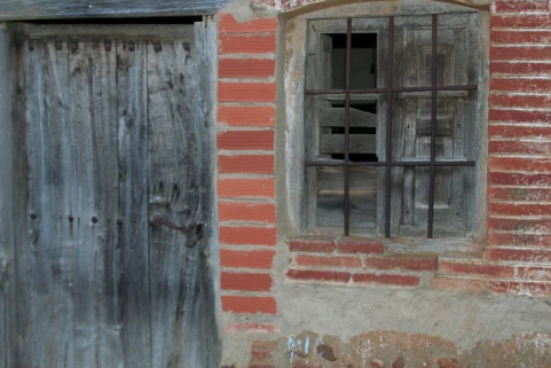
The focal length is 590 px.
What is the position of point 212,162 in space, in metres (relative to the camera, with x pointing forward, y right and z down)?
(2.73, -0.29, -0.10)

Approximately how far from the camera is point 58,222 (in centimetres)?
300

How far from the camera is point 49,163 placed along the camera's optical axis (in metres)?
2.97

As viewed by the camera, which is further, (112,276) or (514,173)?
(112,276)

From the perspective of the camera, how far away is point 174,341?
2.96 meters

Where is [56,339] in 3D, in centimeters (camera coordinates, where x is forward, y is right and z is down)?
(306, -113, 80)

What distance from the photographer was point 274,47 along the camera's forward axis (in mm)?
2605

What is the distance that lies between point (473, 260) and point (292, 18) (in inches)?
52.7

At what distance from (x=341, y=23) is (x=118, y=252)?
1.57 meters

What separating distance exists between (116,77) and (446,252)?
69.3 inches

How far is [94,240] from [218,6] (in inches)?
51.9

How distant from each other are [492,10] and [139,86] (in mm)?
1632

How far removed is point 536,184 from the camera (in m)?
2.48

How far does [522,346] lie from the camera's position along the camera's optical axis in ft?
8.31

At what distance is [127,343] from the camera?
9.85 feet

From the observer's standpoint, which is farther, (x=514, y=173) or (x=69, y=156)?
(x=69, y=156)

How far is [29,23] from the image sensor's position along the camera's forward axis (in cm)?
289

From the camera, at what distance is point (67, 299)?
119 inches

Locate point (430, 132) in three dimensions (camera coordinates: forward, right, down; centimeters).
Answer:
(274, 71, -24)

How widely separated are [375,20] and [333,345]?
1.48m
